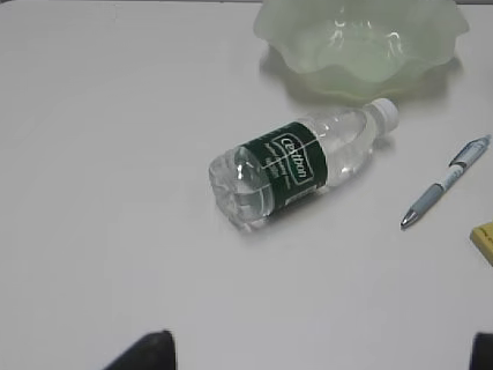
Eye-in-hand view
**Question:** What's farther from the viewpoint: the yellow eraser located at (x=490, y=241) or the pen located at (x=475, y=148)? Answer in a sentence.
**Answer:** Out of the yellow eraser located at (x=490, y=241) and the pen located at (x=475, y=148), the one further from the camera is the pen.

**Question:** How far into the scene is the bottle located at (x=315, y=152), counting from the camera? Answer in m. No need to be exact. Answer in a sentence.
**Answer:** The z-distance from the camera to the bottle located at (x=315, y=152) is 0.44 m.

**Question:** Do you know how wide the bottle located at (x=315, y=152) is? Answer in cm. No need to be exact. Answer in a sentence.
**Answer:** A gripper closing on the bottle located at (x=315, y=152) needs an opening of about 5 cm.

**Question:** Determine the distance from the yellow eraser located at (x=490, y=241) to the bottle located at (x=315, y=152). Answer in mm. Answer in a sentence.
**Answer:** In the real scene, the yellow eraser located at (x=490, y=241) and the bottle located at (x=315, y=152) are separated by 152 mm, point to point.

